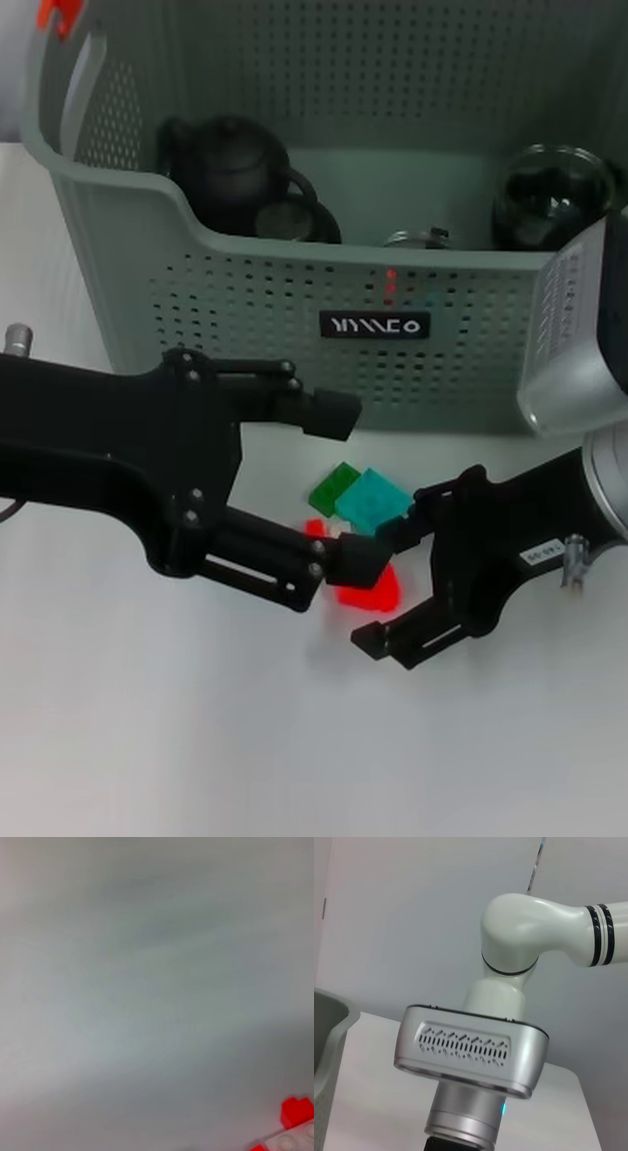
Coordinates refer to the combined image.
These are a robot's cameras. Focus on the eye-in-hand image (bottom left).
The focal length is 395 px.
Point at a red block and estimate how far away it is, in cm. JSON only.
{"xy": [297, 1110], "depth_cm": 21.4}
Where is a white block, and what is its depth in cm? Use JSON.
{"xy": [299, 1138], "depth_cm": 21.1}
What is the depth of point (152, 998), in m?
0.30
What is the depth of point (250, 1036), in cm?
26.5
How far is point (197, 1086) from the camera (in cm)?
24.9
